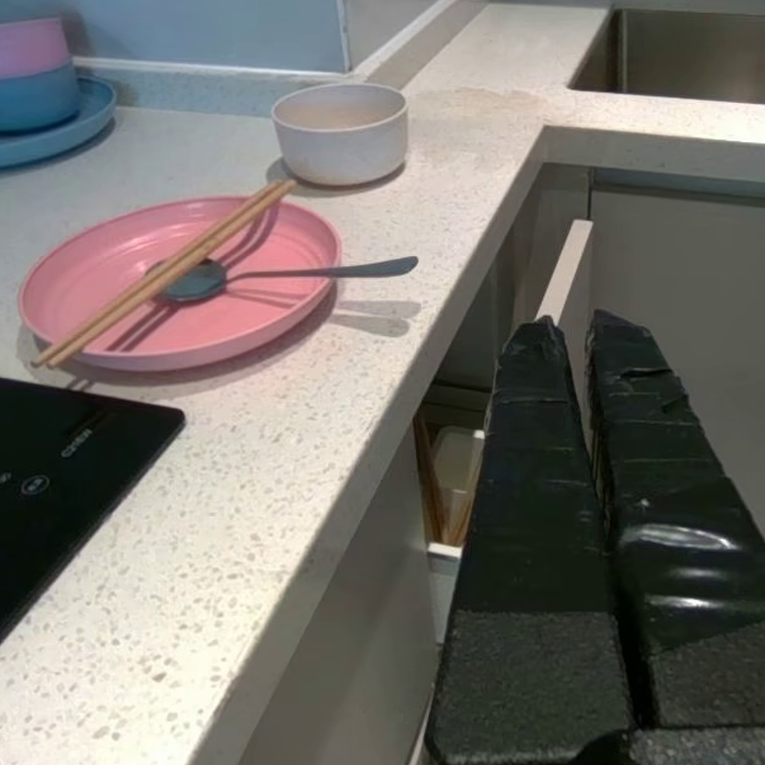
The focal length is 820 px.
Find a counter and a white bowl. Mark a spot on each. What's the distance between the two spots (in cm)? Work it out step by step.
Counter: at (222, 546), depth ≈ 37.8 cm
White bowl: at (340, 133), depth ≈ 63.6 cm
Offset across the image ≈ 26.9 cm
Depth offset = 63.6 - 37.8 = 25.8 cm
Distance = √(offset across the image² + depth offset²) = √(26.9² + 25.8²) = 37.3 cm
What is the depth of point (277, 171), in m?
0.707
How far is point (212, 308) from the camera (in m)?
0.523
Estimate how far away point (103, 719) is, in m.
0.311
